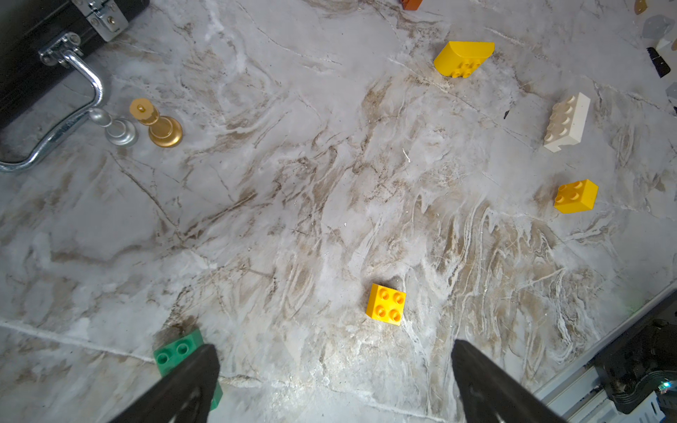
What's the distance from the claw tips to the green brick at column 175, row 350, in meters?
roughly 0.180 m
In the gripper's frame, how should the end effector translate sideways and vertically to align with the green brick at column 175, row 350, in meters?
left: 0.135 m and down: 0.096 m
